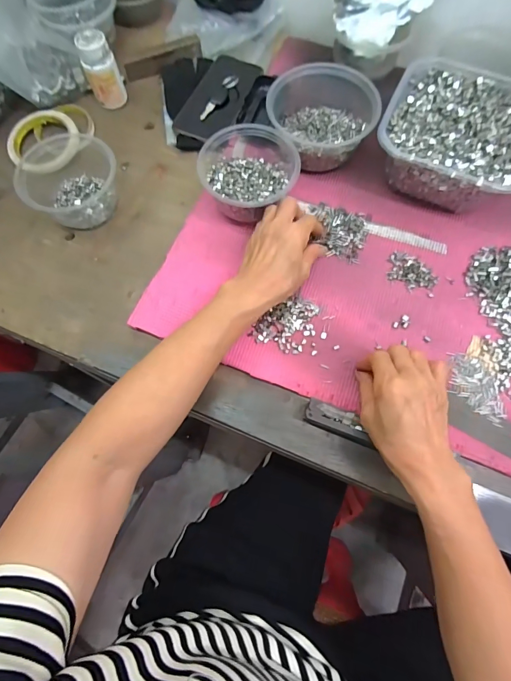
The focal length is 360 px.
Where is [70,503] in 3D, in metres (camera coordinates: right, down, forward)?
(-0.131, 0.115, 0.257)

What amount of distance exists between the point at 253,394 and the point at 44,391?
2.394 ft

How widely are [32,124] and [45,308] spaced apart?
274 millimetres

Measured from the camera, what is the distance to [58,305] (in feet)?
1.41

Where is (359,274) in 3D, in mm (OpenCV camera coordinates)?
(123, -78, 428)

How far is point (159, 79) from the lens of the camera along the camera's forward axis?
53.2 cm

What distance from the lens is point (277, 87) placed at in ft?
1.44

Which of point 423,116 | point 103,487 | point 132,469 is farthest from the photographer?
point 423,116

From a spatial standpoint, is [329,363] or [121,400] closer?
[121,400]

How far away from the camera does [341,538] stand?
0.94 meters

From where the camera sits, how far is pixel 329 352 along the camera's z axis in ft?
1.30

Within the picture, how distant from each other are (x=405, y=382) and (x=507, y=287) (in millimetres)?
209

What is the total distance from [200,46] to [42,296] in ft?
1.45

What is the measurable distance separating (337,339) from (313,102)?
1.098ft

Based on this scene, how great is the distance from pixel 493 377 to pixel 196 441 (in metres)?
0.80

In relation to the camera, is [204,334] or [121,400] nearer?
[121,400]

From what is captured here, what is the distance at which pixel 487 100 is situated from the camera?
43.2 cm

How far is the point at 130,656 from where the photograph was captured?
222 millimetres

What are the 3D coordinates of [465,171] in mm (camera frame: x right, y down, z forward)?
(226, -182, 392)

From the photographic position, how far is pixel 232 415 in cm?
38.4

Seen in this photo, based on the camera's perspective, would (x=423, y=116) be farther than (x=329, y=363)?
Yes

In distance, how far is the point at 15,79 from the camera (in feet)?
1.57

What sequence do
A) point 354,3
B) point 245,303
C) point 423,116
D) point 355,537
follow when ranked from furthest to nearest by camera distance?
1. point 355,537
2. point 354,3
3. point 423,116
4. point 245,303
